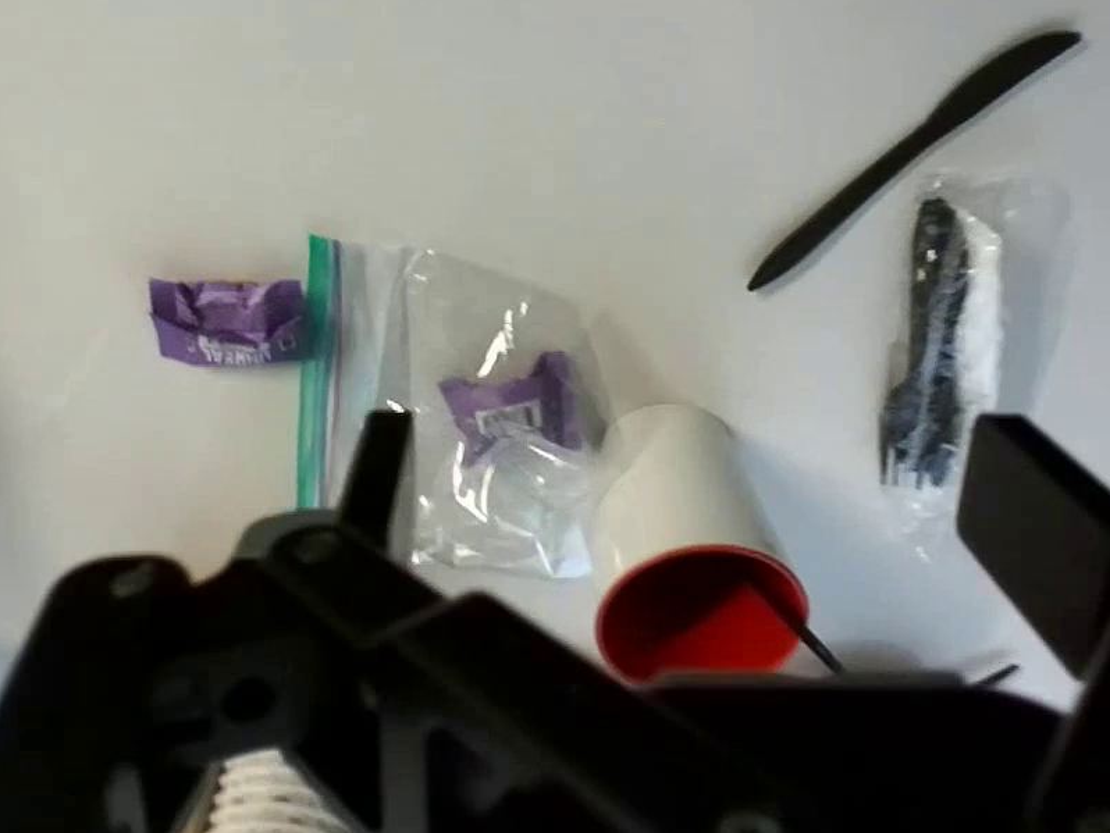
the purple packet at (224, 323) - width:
40 mm
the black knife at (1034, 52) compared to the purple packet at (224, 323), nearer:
the black knife
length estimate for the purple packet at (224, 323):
69 mm
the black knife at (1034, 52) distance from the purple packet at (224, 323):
360 mm
